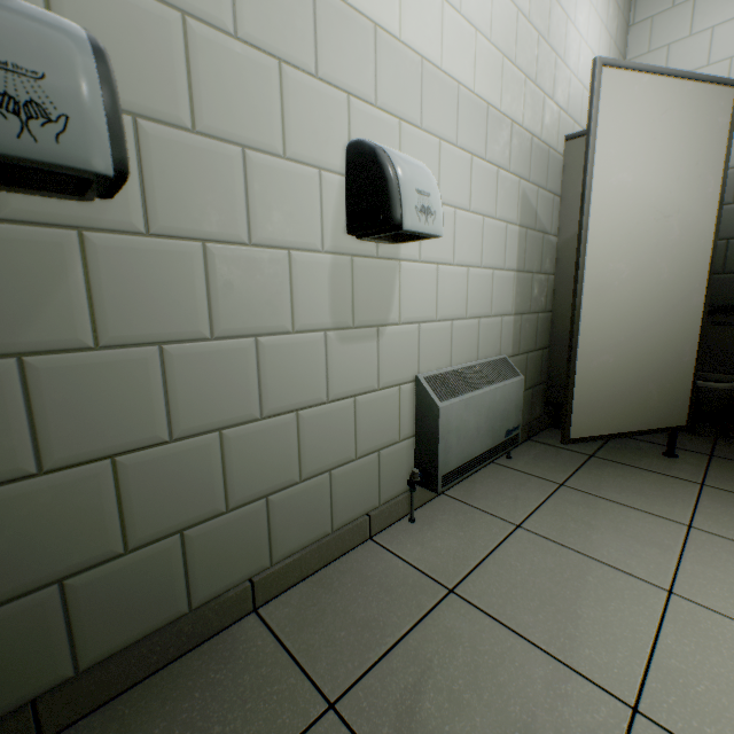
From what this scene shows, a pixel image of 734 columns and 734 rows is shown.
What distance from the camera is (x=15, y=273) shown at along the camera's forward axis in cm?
70

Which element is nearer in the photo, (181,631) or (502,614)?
(181,631)

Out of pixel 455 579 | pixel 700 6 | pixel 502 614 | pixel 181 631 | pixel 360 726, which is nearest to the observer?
pixel 360 726

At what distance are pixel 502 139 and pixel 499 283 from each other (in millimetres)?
714

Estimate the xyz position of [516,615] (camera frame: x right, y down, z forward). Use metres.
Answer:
(0.45, 0.75, 1.11)

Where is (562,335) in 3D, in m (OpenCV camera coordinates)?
(1.35, -0.22, 2.54)

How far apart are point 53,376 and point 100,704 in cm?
79

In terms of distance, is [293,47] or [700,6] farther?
[700,6]

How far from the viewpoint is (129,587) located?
0.91m

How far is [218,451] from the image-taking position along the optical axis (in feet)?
3.35

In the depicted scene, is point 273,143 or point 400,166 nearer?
point 273,143

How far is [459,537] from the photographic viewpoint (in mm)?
1482

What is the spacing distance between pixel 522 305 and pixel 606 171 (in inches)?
30.5

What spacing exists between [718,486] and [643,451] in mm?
447

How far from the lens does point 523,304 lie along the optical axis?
88.4 inches

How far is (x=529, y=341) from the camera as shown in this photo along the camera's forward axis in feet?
7.77

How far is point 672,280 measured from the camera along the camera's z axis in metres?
1.88

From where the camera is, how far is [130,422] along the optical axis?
86 centimetres

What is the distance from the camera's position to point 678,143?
1.75 m

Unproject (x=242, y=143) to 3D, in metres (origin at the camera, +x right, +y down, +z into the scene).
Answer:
(-0.33, -0.59, 0.97)

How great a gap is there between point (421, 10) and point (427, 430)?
1599 mm

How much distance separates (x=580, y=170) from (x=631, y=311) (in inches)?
42.4

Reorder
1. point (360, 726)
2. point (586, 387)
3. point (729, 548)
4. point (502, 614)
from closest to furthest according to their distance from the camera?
point (360, 726), point (502, 614), point (729, 548), point (586, 387)
